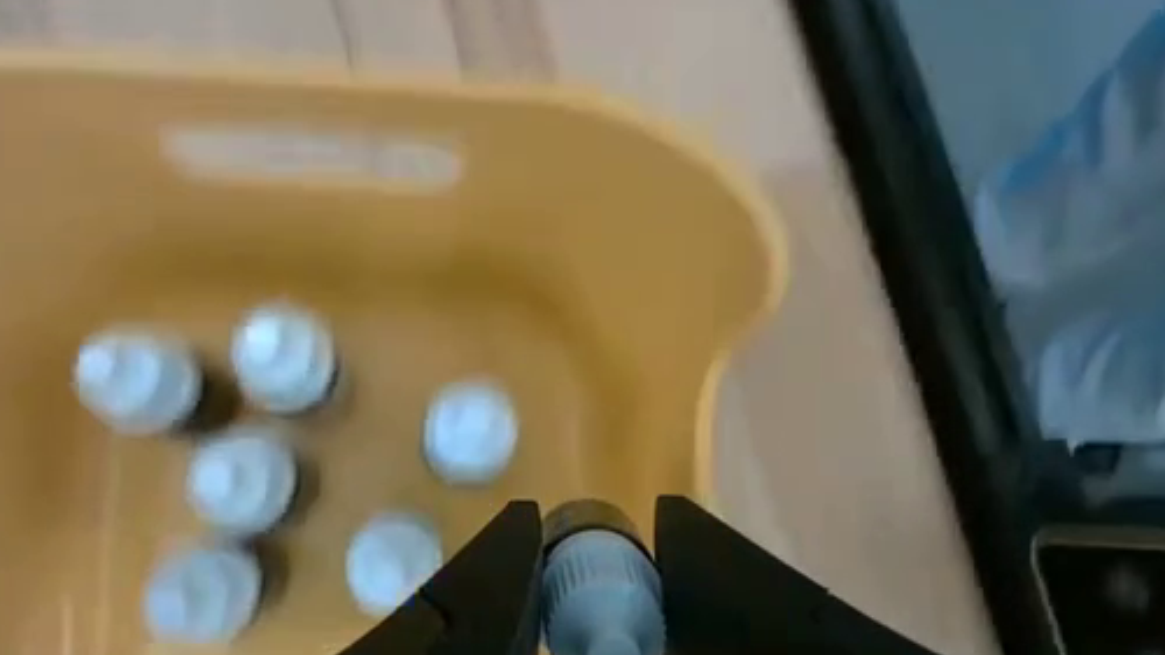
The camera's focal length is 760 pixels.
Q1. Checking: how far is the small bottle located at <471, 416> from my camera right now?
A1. 139 mm

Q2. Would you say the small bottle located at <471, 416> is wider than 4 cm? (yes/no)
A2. no

